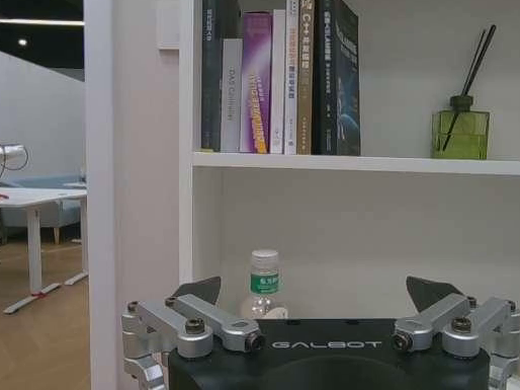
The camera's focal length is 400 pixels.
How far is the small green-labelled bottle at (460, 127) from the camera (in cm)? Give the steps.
Real span ≈ 9.9 cm
Edges: (432, 126), (487, 128)
Span in pixels = sqrt((487 - 432)^2 + (128 - 126)^2) = 55 px
Distance from the camera = focal length * real span / span in pixels = 400 * 9.9 / 55 = 72.0 cm
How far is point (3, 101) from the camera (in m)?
4.294
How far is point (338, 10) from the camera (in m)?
0.607
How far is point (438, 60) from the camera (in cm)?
74.8
